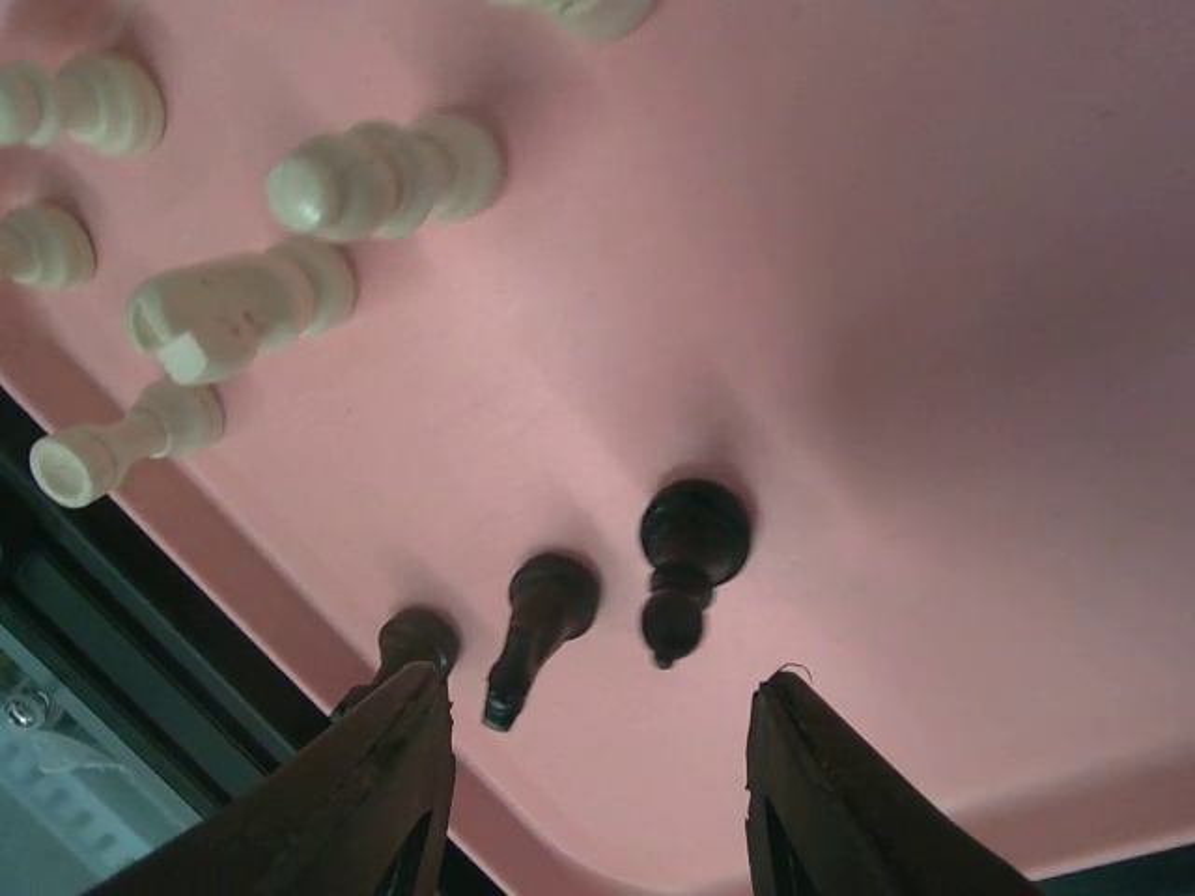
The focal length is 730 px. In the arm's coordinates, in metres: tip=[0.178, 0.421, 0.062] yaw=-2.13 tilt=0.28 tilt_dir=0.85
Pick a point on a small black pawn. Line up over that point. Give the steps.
Small black pawn: pixel (695, 531)
Where the gripper would land: (628, 652)
Gap right in the image ≈ 0.006 m
Gap up in the image ≈ 0.010 m
Image right, in the arm's axes = (cos(yaw), sin(yaw)) = (cos(-2.13), sin(-2.13)) = (-0.531, -0.848)
Image up, in the arm's axes = (-sin(yaw), cos(yaw)) = (0.848, -0.531)
Move = gap right × image right + gap up × image up = 0.006 × (-0.531, -0.848) + 0.010 × (0.848, -0.531) = (0.005, -0.010) m
New position = tip + move = (0.178, 0.421) + (0.005, -0.010) = (0.183, 0.411) m
Length of the move = √(0.005² + (-0.010)²) = 0.011 m
Lined up before the move (within 0.02 m)? 0.011 < 0.02, so yes
